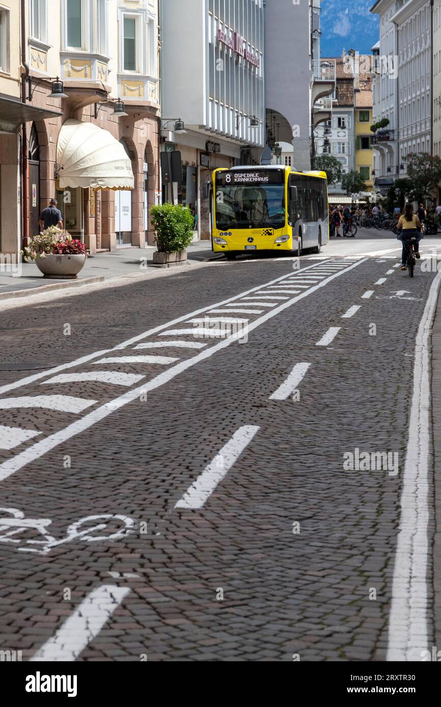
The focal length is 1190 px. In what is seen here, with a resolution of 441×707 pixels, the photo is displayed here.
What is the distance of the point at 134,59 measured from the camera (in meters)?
41.7

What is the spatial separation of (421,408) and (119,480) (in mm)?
3530

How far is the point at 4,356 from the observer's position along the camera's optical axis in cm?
1343

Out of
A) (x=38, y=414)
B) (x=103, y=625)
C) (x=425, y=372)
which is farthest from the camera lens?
(x=425, y=372)

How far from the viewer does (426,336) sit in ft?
49.5

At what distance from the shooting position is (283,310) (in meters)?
18.8

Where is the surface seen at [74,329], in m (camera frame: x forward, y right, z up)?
(16.23, -1.98, 0.32)

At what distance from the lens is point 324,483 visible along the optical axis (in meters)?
6.99

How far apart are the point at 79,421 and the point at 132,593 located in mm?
4281

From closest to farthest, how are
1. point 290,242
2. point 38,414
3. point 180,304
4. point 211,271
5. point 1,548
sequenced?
point 1,548, point 38,414, point 180,304, point 211,271, point 290,242

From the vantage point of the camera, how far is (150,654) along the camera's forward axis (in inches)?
164

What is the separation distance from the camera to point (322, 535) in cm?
583

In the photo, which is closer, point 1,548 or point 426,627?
point 426,627

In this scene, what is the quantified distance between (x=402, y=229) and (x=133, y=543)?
2181cm

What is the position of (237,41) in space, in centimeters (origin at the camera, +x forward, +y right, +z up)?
(5969, 85, 1562)

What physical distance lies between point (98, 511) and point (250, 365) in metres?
6.19

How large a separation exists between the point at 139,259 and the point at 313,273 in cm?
934

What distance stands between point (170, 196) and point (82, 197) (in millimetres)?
12949

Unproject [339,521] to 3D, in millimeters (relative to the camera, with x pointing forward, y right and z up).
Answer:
(6109, 608, -861)

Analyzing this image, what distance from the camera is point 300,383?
36.4ft

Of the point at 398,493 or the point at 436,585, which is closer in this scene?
the point at 436,585

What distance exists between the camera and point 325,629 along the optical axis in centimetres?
445
